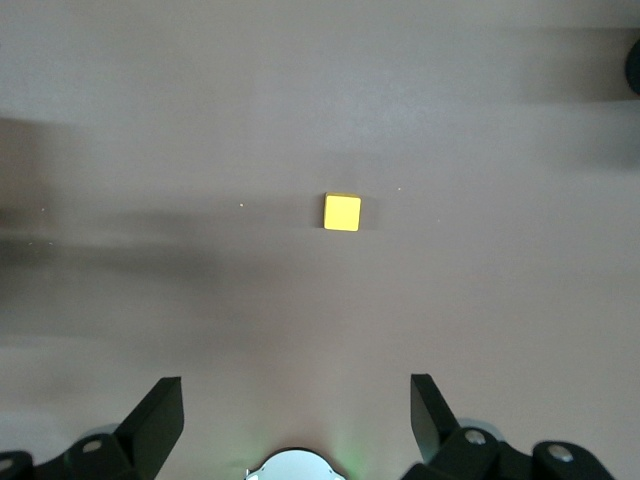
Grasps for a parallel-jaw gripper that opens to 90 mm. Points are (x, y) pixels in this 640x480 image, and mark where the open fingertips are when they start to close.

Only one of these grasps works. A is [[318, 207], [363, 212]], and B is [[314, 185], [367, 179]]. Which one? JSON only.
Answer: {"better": "A", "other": "slips"}

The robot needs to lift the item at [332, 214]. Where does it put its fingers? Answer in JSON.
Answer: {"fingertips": [[318, 209], [363, 210]]}

